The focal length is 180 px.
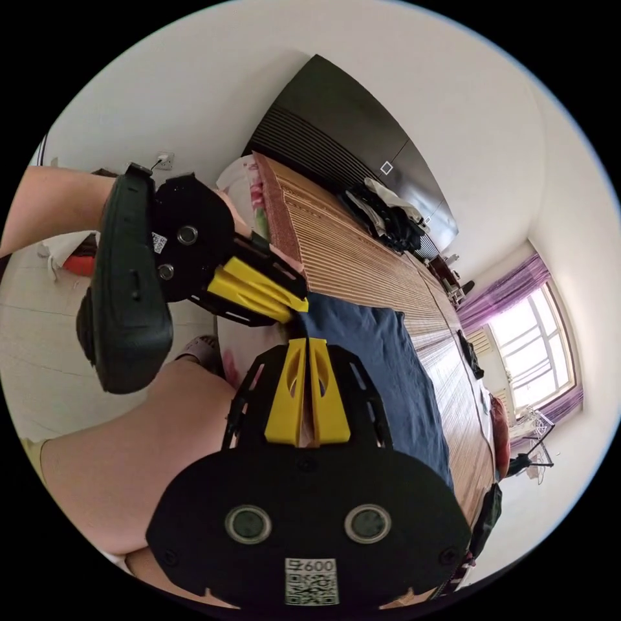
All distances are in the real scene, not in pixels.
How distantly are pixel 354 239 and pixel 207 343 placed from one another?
2.232ft

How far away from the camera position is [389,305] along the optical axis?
1.765ft

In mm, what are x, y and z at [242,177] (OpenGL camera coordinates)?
(-235, 485, -489)

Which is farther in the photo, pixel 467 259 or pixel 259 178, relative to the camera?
pixel 467 259

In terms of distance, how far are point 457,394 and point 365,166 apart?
4.489ft

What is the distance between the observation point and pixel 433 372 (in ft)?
1.76

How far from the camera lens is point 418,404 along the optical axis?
376 mm

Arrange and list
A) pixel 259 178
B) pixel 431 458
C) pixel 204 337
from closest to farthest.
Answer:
1. pixel 431 458
2. pixel 259 178
3. pixel 204 337

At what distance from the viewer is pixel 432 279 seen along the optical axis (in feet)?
5.22

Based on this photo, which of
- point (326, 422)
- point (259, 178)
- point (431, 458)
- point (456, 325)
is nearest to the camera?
point (326, 422)

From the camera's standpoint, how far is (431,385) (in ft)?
1.50

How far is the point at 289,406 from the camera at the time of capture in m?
0.07

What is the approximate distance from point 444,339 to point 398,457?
1055 millimetres

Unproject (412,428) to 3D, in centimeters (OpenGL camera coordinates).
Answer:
(22.6, -24.3, -32.1)

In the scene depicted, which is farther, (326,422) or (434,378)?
(434,378)

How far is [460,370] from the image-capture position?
2.626 feet

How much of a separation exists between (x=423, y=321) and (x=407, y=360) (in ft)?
1.21

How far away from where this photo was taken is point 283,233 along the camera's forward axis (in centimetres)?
36.3

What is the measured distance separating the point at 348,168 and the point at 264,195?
0.83m

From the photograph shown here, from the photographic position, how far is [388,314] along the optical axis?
1.563 ft

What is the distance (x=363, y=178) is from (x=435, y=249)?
5.199 ft

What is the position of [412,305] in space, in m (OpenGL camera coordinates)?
(0.436, 0.058, -0.704)

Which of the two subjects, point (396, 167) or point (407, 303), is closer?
point (407, 303)
